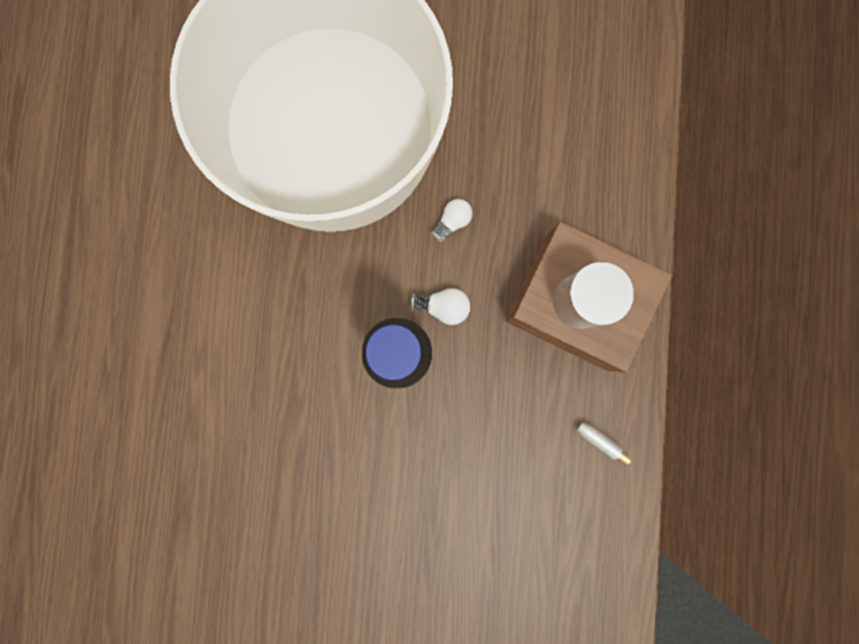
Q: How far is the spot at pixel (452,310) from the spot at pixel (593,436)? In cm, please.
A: about 14.5 centimetres
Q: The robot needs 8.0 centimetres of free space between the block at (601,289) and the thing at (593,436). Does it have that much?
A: no
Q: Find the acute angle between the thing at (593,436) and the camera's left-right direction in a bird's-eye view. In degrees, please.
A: about 36 degrees
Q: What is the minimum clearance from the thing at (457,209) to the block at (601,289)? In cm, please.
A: about 6.0 centimetres
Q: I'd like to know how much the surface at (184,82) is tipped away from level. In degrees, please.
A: about 84 degrees
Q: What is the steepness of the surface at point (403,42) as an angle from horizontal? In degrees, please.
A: about 82 degrees
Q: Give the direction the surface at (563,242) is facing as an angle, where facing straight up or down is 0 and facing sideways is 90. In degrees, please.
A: about 0 degrees
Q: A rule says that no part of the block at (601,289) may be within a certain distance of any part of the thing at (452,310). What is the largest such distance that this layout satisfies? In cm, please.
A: about 3.0 centimetres
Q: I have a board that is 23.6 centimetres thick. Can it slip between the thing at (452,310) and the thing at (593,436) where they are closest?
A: no
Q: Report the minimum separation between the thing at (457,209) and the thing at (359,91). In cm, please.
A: about 2.8 centimetres
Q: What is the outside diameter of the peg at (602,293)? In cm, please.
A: about 3.9 centimetres
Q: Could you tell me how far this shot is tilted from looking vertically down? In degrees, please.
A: about 4 degrees
